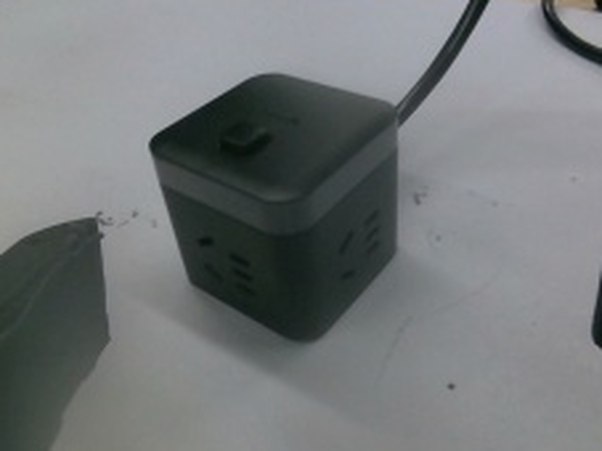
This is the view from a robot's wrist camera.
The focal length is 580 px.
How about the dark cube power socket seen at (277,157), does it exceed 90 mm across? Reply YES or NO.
NO.
